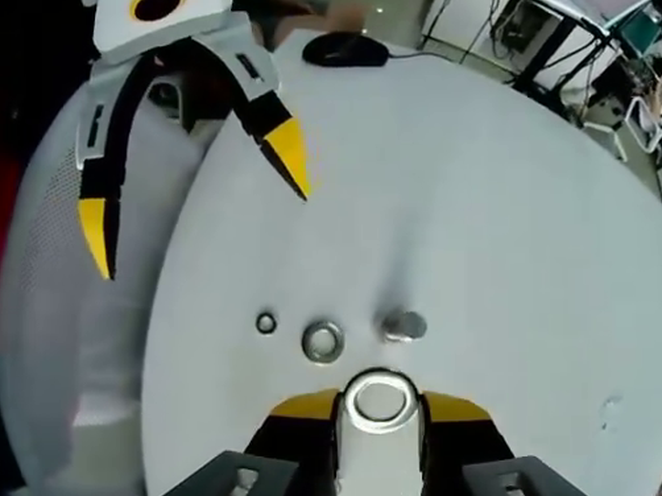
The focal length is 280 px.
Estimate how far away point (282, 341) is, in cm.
21.9
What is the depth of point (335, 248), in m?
0.240
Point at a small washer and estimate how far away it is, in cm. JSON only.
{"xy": [325, 329], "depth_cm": 22.5}
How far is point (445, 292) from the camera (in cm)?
24.7
